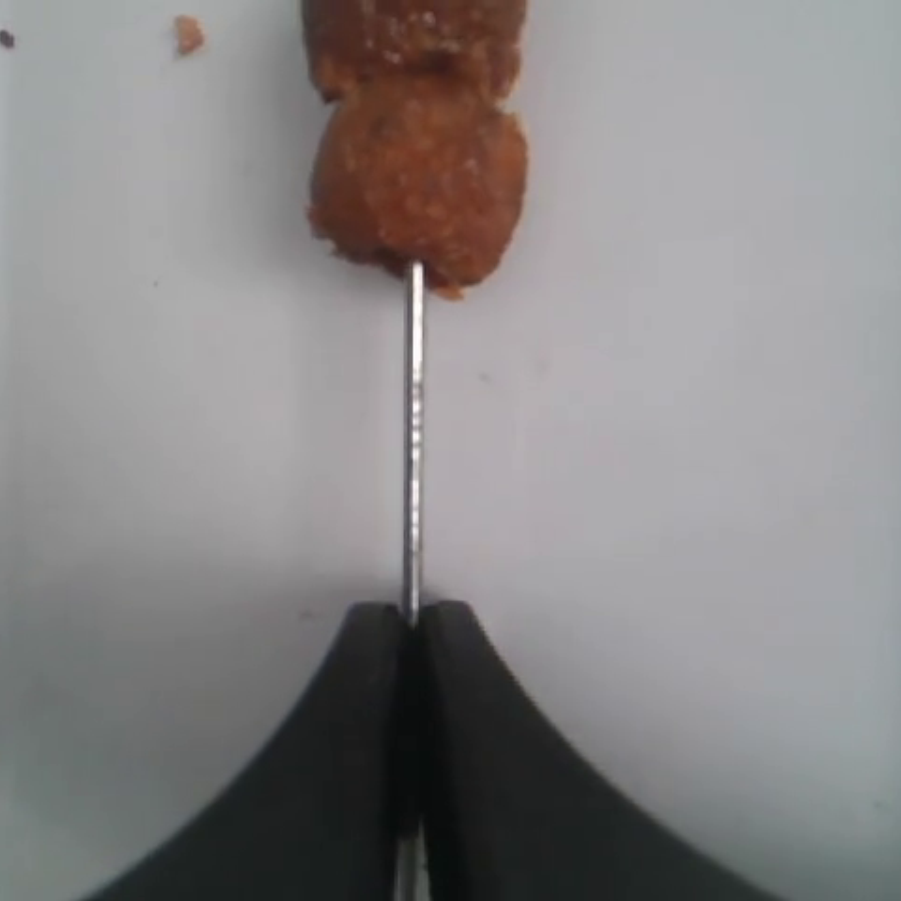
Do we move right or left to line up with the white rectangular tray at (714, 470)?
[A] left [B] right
B
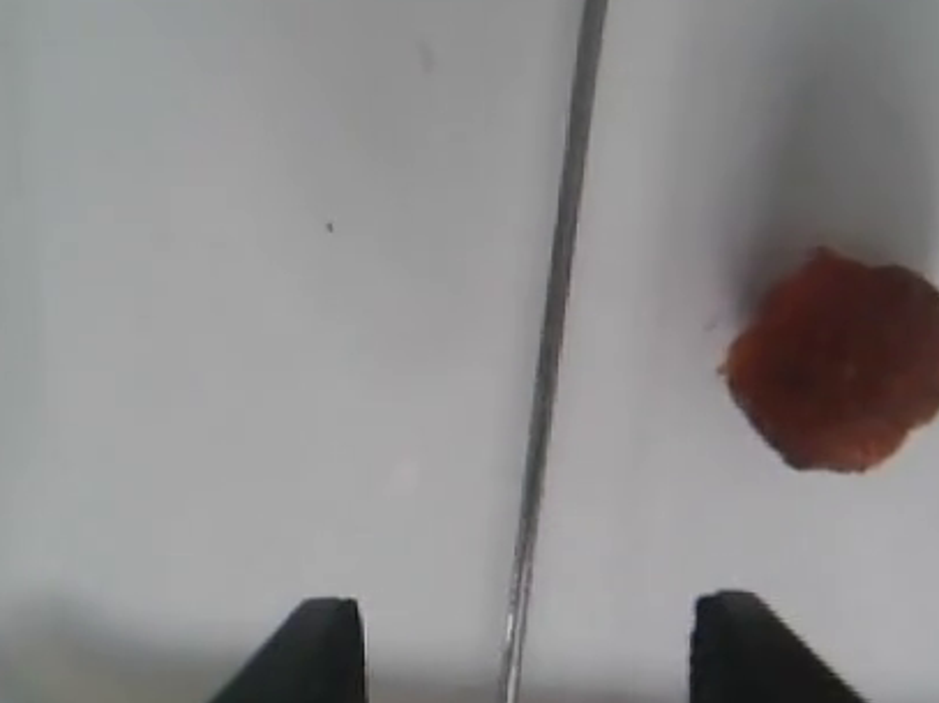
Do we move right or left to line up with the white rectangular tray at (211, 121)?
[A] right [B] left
B
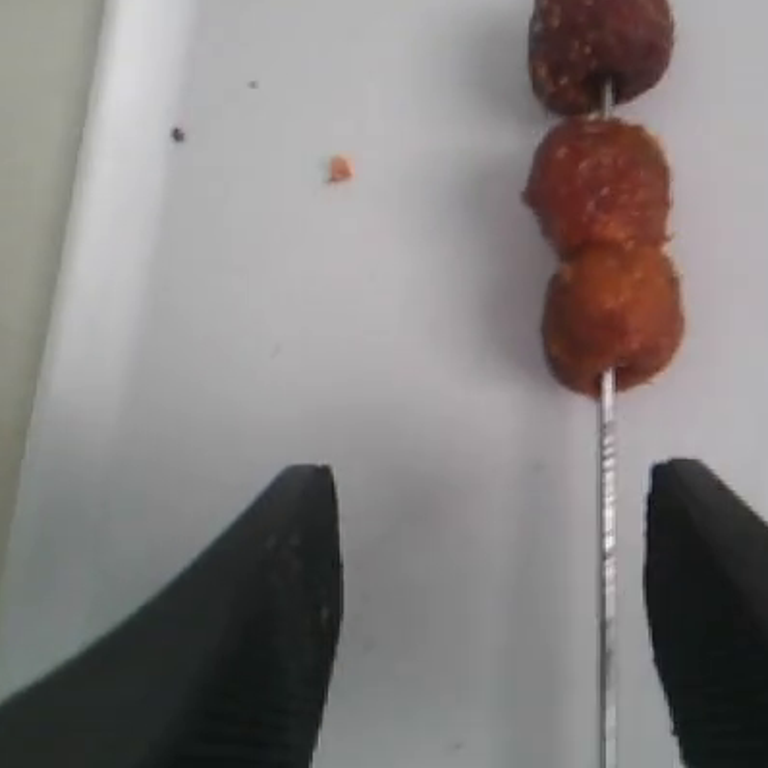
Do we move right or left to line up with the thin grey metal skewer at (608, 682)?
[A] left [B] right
B
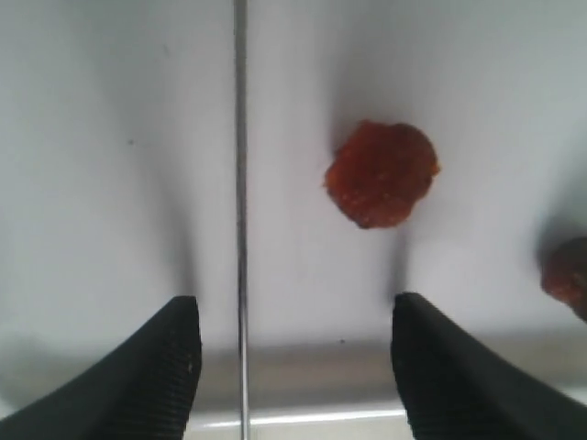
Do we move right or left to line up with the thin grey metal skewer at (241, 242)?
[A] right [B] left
B
